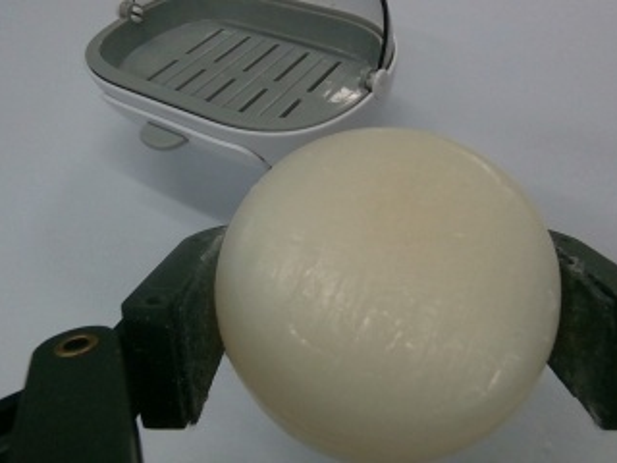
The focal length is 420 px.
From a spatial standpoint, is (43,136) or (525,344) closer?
(525,344)

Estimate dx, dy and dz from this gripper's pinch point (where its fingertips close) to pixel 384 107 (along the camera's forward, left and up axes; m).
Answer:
(0.088, -0.019, 0.066)

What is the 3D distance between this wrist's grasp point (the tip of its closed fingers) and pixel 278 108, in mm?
78

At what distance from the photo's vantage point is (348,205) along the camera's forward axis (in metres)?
0.07

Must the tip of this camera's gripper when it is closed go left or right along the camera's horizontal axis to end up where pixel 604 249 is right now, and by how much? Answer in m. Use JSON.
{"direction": "right", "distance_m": 0.092}

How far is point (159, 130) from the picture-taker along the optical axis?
161mm

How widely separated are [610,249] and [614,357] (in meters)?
0.10

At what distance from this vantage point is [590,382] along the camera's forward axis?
6.8 cm

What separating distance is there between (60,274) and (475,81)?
0.698 feet

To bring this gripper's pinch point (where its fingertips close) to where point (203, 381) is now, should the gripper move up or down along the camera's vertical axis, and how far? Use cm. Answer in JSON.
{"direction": "down", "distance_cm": 1.9}

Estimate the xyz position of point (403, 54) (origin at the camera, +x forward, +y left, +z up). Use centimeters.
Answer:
(21.1, -4.9, 9.0)

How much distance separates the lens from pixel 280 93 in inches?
6.57

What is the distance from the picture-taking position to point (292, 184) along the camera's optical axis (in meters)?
0.07

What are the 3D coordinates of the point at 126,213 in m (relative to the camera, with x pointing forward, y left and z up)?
(0.208, 0.087, 0.009)

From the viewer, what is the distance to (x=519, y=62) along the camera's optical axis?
0.626ft

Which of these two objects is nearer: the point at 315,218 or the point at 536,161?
the point at 315,218

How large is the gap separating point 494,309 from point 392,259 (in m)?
0.02

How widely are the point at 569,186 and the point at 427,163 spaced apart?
0.12 metres

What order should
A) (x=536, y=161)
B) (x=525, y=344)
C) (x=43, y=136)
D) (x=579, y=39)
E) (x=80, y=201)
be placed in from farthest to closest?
1. (x=43, y=136)
2. (x=80, y=201)
3. (x=579, y=39)
4. (x=536, y=161)
5. (x=525, y=344)

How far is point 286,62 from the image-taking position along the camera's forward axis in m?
0.18

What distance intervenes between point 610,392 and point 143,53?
20.7 centimetres

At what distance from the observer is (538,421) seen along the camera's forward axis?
129 millimetres

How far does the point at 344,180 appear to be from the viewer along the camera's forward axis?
2.73 inches

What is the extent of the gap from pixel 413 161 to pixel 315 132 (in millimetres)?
79

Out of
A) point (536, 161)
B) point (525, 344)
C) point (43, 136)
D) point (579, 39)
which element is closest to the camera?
point (525, 344)

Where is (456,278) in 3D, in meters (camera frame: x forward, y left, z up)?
(0.060, -0.022, -0.007)
